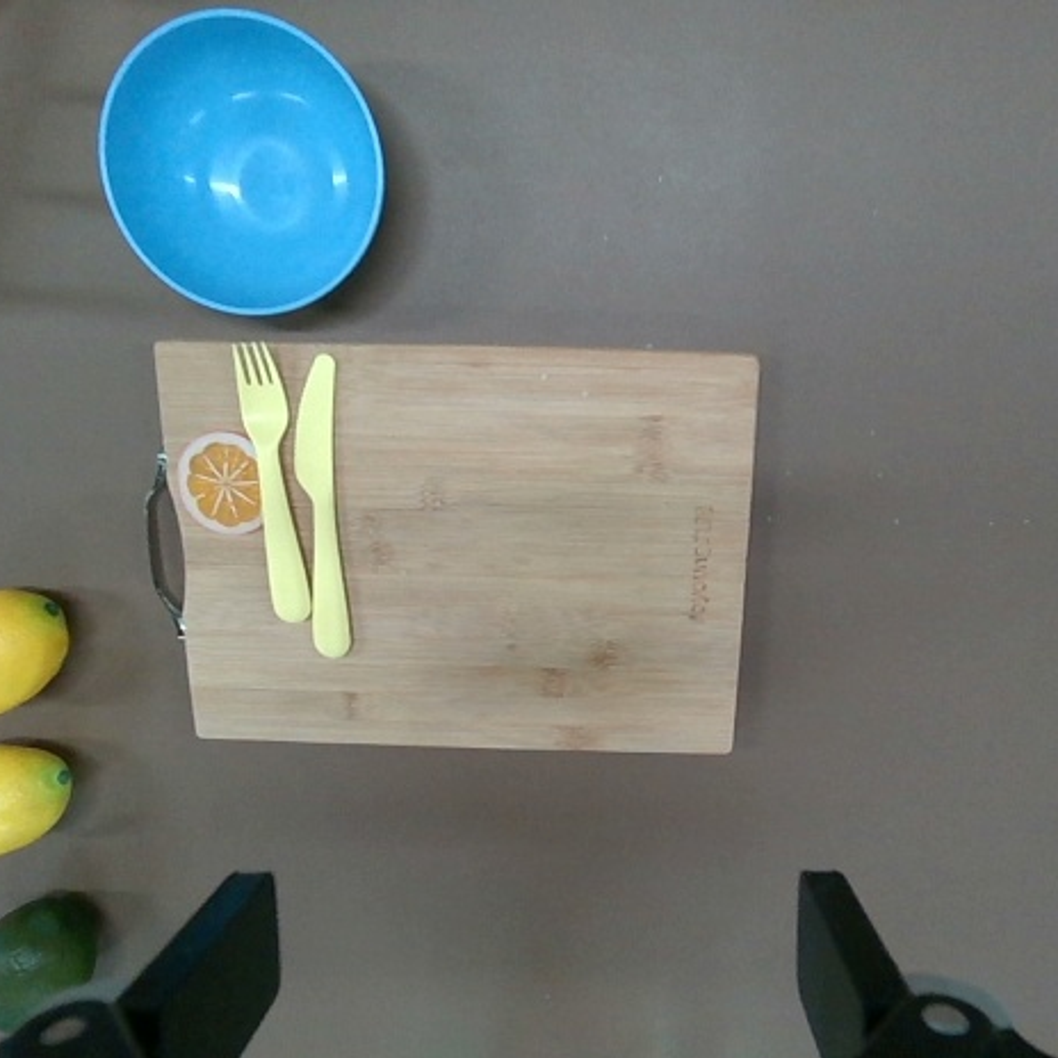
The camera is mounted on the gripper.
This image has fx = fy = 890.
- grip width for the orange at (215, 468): 4.5 cm.
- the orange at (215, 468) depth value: 49.0 cm.
